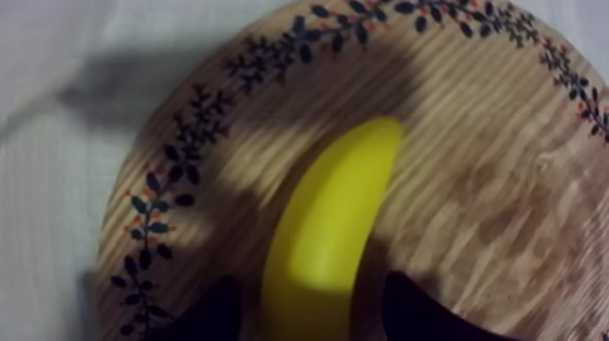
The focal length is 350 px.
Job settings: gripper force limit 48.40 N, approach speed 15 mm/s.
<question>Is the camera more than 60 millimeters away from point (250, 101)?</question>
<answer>Yep.</answer>
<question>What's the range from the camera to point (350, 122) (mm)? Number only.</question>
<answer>147</answer>
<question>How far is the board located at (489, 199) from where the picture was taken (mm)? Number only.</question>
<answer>153</answer>
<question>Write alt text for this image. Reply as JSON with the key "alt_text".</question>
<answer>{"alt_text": "Close view of a smooth yellow banana on a round wooden plate decorated with dark leaves and red dots"}</answer>
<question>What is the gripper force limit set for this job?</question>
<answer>The gripper force limit is 48.40 N.</answer>
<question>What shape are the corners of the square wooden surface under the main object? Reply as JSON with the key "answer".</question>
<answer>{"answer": "It has no corners, because the wooden surface is round rather than square."}</answer>
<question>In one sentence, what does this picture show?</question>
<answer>A yellow banana-shaped object lies on a round wooden plate or board with a painted leafy border, with dark gripper tips at the bottom edge.</answer>
